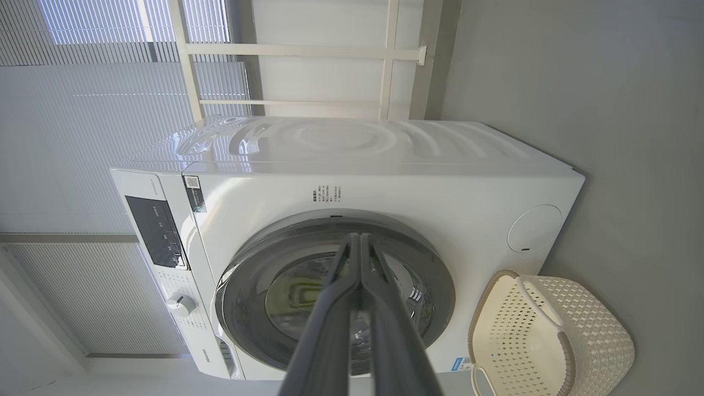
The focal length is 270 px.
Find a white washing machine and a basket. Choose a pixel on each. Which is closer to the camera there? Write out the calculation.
White washing machine: pixel (385, 187), depth: about 41.8 cm
Basket: pixel (594, 335), depth: about 35.4 cm
Comparison: 35.4 < 41.8
Answer: basket
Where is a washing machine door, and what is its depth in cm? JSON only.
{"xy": [258, 307], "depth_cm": 52.1}
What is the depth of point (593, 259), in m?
0.442
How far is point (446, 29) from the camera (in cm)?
89.5
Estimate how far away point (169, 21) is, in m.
0.963
